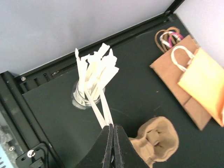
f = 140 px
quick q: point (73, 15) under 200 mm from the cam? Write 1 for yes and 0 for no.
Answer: 0
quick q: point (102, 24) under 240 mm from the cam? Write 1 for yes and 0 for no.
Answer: 0
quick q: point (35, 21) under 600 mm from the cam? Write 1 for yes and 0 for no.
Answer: 1
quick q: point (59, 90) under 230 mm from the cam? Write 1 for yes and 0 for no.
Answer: 0
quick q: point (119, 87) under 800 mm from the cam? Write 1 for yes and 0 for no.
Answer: 1
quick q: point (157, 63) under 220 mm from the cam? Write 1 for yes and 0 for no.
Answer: 0
